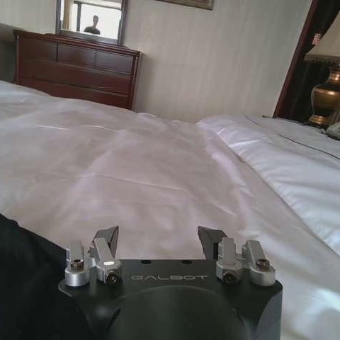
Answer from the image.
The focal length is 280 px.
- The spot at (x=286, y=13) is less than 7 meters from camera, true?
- Yes.
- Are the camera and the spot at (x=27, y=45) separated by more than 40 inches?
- Yes.
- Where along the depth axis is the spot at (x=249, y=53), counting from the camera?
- About 3001 millimeters.
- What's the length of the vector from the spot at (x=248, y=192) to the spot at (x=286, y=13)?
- About 2980 millimeters.
